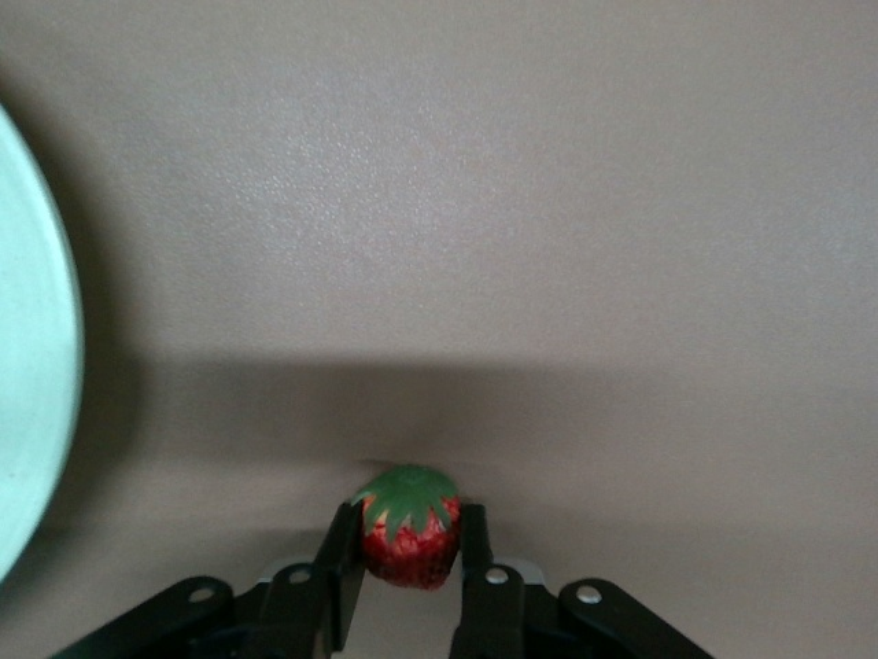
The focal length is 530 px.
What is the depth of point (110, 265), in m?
0.146
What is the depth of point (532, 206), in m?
0.160
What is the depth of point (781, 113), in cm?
16.6
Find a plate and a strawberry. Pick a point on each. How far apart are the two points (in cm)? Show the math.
Plate: at (41, 309), depth ≈ 13.2 cm
Strawberry: at (413, 501), depth ≈ 14.6 cm
Gap across the image ≈ 10.6 cm
Depth gap = 14.6 - 13.2 = 1.4 cm
Total distance = √(gap across the image² + depth gap²) = √(10.6² + 1.4²) = 10.7 cm
